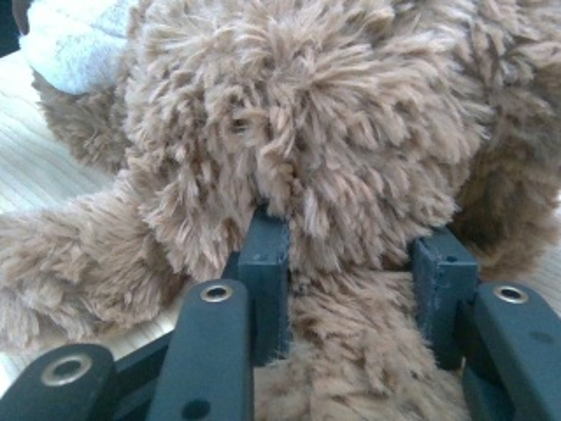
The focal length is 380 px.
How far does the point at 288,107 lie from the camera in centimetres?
7.9

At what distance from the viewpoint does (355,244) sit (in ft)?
0.269

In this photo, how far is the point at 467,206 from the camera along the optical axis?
10.1cm

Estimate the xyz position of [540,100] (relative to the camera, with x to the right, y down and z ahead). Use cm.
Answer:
(5.3, -2.2, 7.3)

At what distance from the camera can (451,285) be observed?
0.072 metres

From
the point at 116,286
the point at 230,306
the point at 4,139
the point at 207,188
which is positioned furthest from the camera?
the point at 4,139

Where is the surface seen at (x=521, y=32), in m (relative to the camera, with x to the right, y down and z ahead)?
(0.047, -0.035, 0.071)

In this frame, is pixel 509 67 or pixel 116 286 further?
pixel 116 286

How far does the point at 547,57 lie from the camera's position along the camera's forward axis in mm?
69

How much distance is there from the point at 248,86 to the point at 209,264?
0.141 ft

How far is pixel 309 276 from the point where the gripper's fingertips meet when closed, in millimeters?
30

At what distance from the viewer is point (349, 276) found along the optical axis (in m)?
0.084

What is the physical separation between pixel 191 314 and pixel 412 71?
0.205ft

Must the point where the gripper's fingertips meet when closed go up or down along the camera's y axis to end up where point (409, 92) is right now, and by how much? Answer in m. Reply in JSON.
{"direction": "up", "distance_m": 0.030}

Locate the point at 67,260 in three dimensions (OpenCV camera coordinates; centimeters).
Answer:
(-6.0, 1.4, 11.2)

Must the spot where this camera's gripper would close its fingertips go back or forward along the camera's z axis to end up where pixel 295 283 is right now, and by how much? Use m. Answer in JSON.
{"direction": "back", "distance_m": 0.025}

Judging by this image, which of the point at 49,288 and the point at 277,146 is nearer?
the point at 277,146

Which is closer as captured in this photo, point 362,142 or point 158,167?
point 362,142

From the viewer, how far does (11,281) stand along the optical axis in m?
0.105

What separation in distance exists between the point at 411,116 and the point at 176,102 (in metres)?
0.053

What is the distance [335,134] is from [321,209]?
0.052 feet

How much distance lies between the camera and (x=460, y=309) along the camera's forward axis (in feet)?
0.237

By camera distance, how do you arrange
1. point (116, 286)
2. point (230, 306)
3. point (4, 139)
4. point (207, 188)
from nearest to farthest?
1. point (230, 306)
2. point (207, 188)
3. point (116, 286)
4. point (4, 139)

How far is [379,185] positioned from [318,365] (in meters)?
0.039

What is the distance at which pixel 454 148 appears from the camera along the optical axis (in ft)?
0.251

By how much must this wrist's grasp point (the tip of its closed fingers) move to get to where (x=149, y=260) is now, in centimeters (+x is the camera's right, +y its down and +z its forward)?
(-5.8, 0.9, 1.3)

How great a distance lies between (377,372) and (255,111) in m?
0.058
